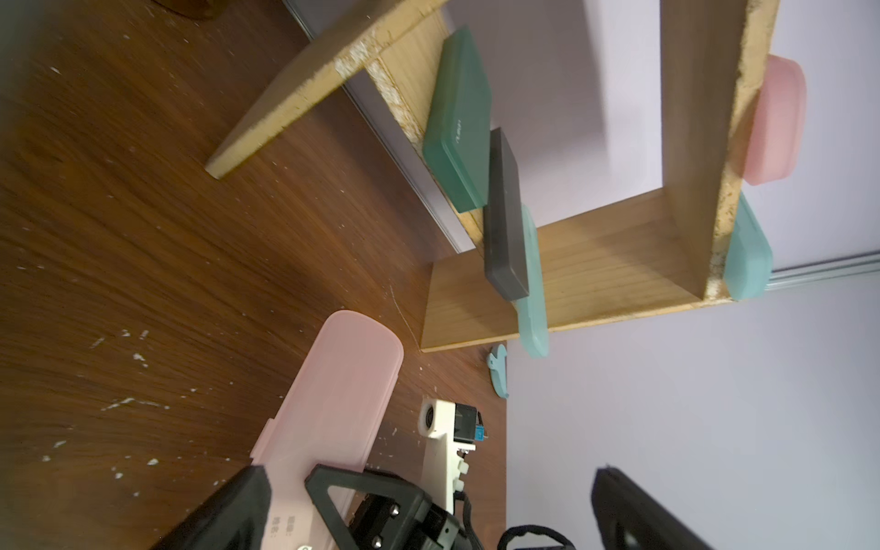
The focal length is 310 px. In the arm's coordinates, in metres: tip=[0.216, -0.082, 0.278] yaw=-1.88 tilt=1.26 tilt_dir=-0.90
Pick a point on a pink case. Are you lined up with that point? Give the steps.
Pink case: at (322, 428)
Spot straight below the gripper: (117, 464)
Gap right in the image ≈ 0.083 m
Gap up in the image ≈ 0.022 m
Image right, in the arm's axes = (cos(yaw), sin(yaw)) = (cos(-1.88), sin(-1.88)) = (-0.304, -0.953)
Image up, in the arm's axes = (-sin(yaw), cos(yaw)) = (0.953, -0.304)
Move = gap right × image right + gap up × image up = 0.083 × (-0.304, -0.953) + 0.022 × (0.953, -0.304) = (-0.004, -0.086) m
New position = tip + move = (0.216, -0.082) + (-0.004, -0.086) = (0.212, -0.168) m
Distance to move = √((-0.004)² + (-0.086)²) = 0.086 m
Lined up (within 0.02 m)? 0.086 ≥ 0.02, so no
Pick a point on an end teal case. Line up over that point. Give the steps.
End teal case: at (456, 132)
Spot straight below the gripper: (117, 464)
Gap right in the image ≈ 0.058 m
Gap up in the image ≈ 0.218 m
Image right, in the arm's axes = (cos(yaw), sin(yaw)) = (cos(-1.88), sin(-1.88)) = (-0.304, -0.953)
Image up, in the arm's axes = (-sin(yaw), cos(yaw)) = (0.953, -0.304)
Move = gap right × image right + gap up × image up = 0.058 × (-0.304, -0.953) + 0.218 × (0.953, -0.304) = (0.190, -0.122) m
New position = tip + move = (0.216, -0.082) + (0.190, -0.122) = (0.406, -0.204) m
Distance to move = √(0.190² + (-0.122)²) = 0.226 m
Already lined up (within 0.02 m)? 0.226 ≥ 0.02, so no
